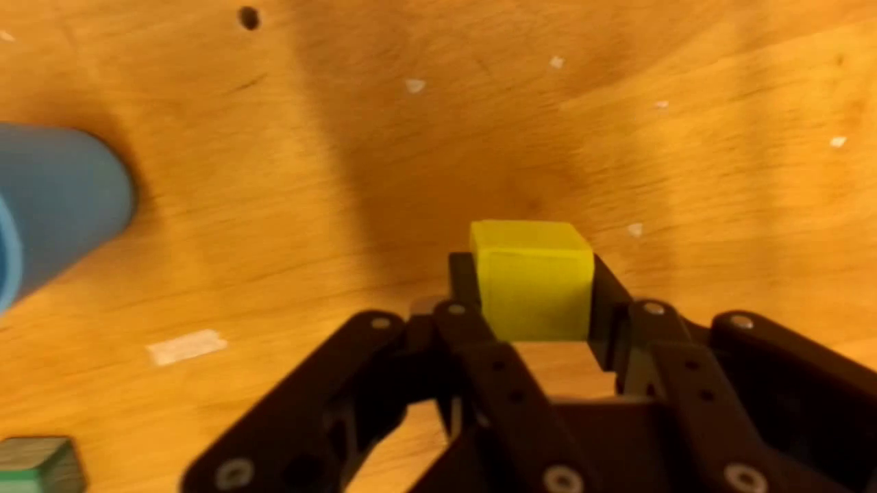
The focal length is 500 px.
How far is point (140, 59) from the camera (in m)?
0.22
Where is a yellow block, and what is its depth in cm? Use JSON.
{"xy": [537, 294], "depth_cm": 15.0}
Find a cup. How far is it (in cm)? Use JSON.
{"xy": [64, 185], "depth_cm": 19.3}
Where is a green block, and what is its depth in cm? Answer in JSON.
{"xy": [41, 465], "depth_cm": 27.1}
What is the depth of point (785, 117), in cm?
22.2
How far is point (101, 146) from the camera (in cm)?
22.8
